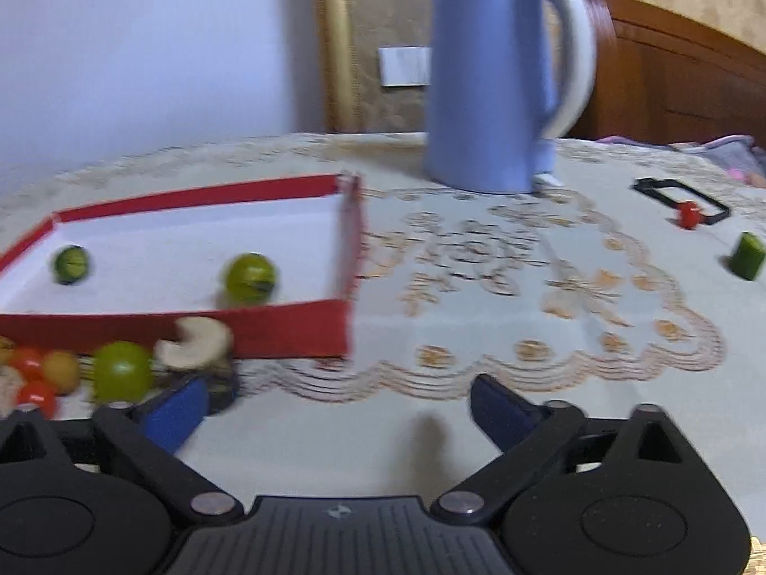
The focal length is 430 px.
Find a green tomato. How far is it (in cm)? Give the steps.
Pixel: (250, 278)
Edges: (220, 280), (278, 280)
Span in the image = 278 - 220 = 58 px
Real span ~ 3.3 cm
Distance = focal length * real span / span in the image = 430 * 3.3 / 58 = 24.5 cm
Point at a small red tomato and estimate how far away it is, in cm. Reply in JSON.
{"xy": [689, 215], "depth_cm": 29.4}
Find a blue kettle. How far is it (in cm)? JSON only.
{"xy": [498, 82], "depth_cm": 34.4}
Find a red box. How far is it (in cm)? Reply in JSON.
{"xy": [285, 334], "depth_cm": 20.3}
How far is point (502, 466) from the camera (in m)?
0.07
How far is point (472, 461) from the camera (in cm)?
14.9
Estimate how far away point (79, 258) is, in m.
0.30
